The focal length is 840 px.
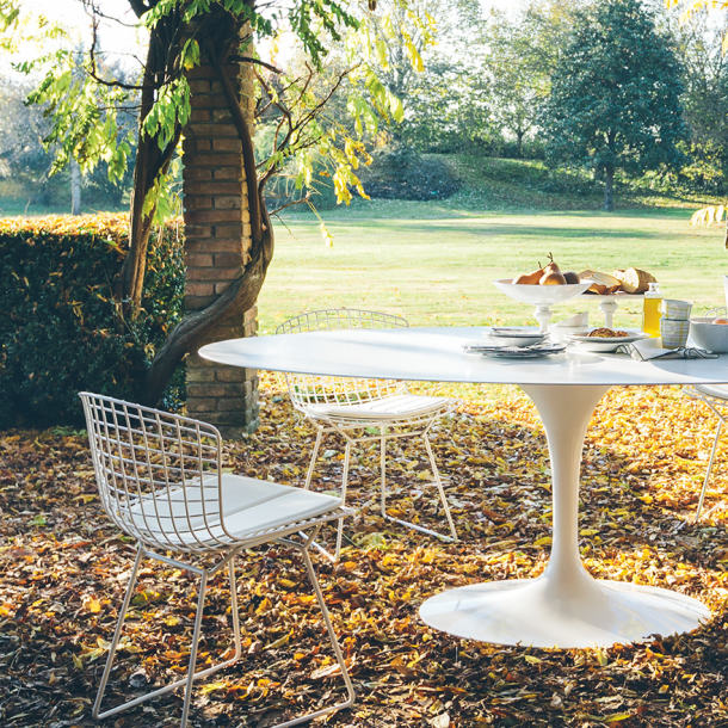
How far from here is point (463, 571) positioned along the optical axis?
2.79 m

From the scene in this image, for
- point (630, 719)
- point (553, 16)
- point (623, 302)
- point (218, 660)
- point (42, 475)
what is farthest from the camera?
point (553, 16)

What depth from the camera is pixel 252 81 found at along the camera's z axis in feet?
14.4

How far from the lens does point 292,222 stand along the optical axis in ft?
54.9

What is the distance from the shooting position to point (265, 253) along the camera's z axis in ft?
14.6

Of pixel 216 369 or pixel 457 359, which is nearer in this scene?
pixel 457 359

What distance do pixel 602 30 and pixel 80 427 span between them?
1980 centimetres

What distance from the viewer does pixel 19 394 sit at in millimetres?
4594

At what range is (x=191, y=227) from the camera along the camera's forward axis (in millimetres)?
4348

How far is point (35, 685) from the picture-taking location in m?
2.09

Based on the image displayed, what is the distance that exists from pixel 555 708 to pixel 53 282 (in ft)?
11.3

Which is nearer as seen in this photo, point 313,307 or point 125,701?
point 125,701

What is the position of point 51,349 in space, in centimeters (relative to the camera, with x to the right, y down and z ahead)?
(-166, -8, 446)

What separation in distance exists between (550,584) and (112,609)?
4.30ft

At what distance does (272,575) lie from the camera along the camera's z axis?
2.73 m

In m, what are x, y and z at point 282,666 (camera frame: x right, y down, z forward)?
(-0.21, 0.78, 2.16)

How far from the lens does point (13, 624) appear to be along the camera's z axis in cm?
242

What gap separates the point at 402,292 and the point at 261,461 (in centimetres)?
674

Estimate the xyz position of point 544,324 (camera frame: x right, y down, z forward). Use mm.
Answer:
(507, -112, 2344)

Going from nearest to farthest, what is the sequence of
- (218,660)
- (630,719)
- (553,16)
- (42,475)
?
(630,719)
(218,660)
(42,475)
(553,16)

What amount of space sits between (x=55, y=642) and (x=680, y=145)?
19.6 metres

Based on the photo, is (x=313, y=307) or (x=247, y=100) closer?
(x=247, y=100)

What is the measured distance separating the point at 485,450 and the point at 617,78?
18893 millimetres
